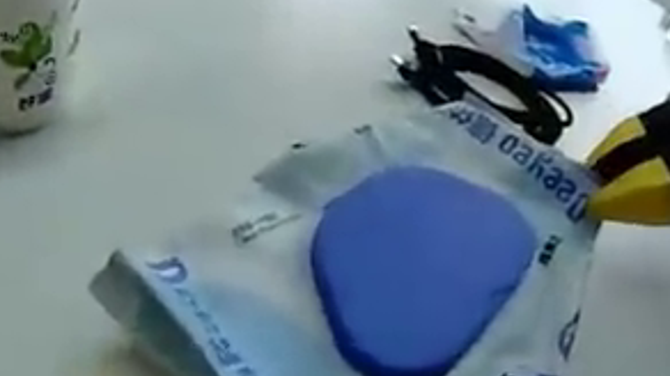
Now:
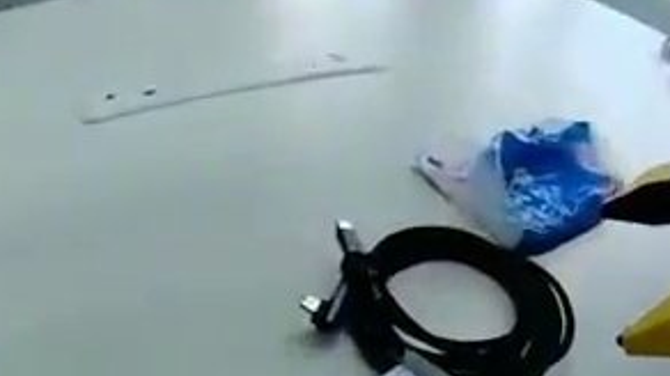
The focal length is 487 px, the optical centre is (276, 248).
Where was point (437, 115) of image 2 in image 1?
[466, 0]
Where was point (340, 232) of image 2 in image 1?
[412, 32]
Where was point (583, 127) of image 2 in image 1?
[582, 26]
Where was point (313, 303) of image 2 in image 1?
[398, 60]
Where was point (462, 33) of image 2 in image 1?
out of view
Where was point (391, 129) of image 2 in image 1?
out of view
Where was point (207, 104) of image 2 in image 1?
out of view
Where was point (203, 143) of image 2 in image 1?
out of view
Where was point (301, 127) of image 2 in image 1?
out of view
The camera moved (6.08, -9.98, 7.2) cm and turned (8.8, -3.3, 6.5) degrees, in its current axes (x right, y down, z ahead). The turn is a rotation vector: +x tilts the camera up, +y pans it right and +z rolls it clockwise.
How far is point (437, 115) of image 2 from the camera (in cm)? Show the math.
Match in image 1: (466, 0)
Lens distortion: too large to triangulate
Estimated depth ≈ 38.2 cm
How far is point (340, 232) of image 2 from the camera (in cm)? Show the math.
Match in image 1: (412, 32)
Lens distortion: too large to triangulate
Estimated depth ≈ 23.0 cm
